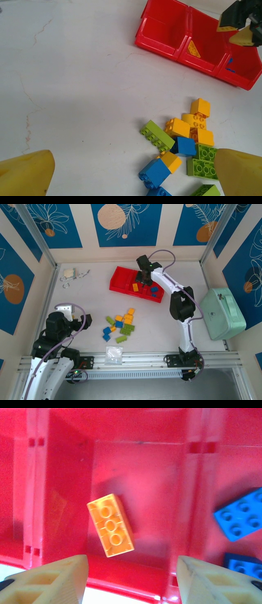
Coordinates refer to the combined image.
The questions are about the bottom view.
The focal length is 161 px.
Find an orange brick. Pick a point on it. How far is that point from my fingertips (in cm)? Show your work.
Where the fingertips would meet: at (132, 563), depth: about 9.4 cm
Orange brick: at (110, 525), depth: about 17.7 cm
Ahead = object depth - fingertip depth = 17.7 - 9.4 = 8.3 cm
Right of the fingertips: about -2.3 cm
Down from the fingertips: about -1.2 cm
Distance = sqrt(ahead^2 + right^2 + down^2) = sqrt(8.3^2 + (-2.3)^2 + (-1.2)^2) = 8.7 cm
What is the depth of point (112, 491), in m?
0.196
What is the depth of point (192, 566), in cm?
7.7
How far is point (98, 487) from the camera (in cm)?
19.8
